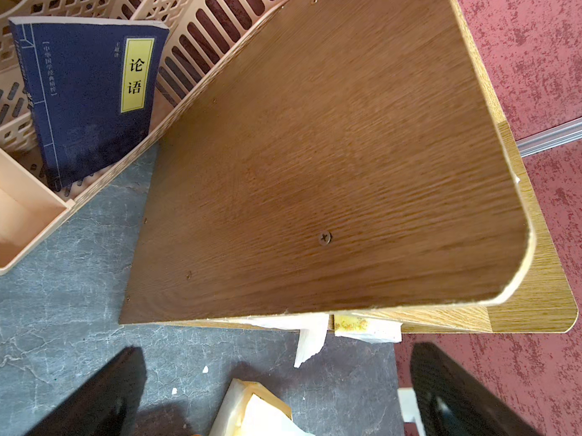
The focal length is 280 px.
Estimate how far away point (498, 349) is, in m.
0.681
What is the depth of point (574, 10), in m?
0.459
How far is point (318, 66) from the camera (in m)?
0.202
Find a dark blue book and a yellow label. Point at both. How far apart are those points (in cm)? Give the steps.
Dark blue book: pixel (88, 61), depth ~ 26.6 cm
Yellow label: pixel (138, 50), depth ~ 29.7 cm
Gap across the image ~ 4.0 cm
Depth gap = 29.7 - 26.6 = 3.1 cm
Distance = sqrt(gap across the image**2 + depth gap**2) = sqrt(4.0**2 + 3.1**2) = 5.1 cm
